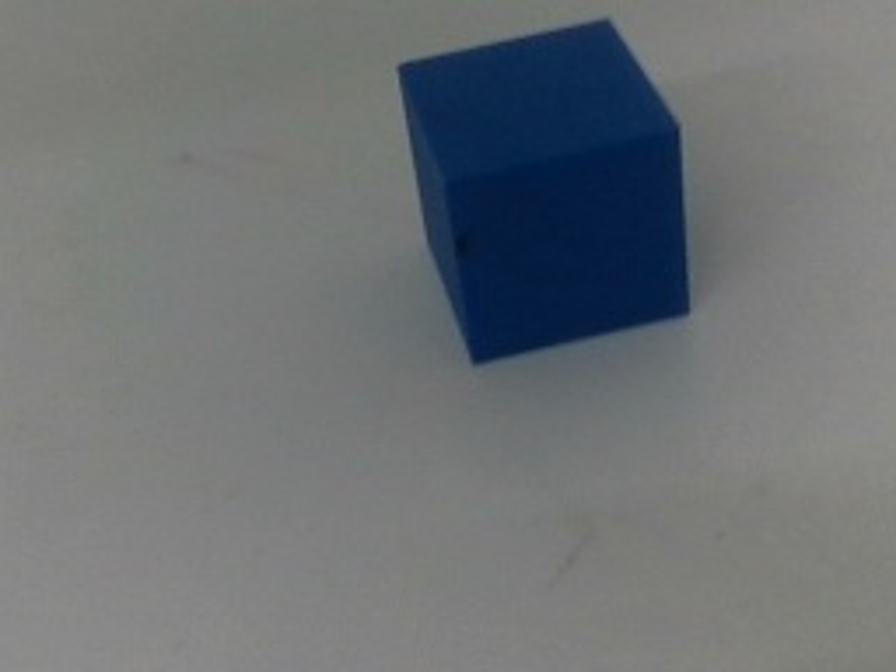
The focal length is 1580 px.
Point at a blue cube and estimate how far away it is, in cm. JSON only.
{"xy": [544, 131], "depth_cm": 32.8}
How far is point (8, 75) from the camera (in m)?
0.498
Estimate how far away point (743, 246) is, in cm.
36.9
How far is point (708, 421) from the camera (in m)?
0.323
